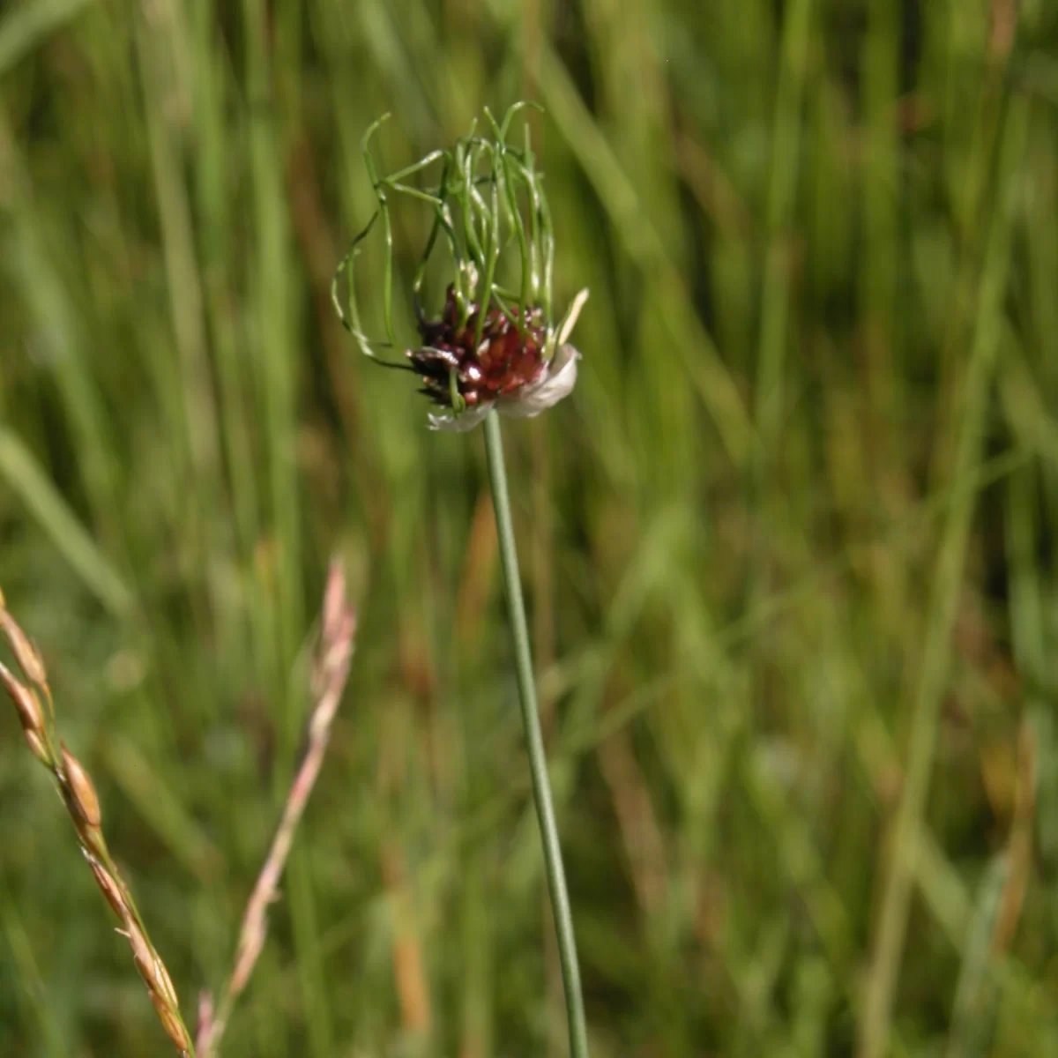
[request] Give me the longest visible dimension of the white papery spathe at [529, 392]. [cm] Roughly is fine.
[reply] 3 centimetres.
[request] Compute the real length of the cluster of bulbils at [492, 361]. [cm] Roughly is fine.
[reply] 2 centimetres.
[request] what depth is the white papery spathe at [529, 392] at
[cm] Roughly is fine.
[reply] 28 centimetres.
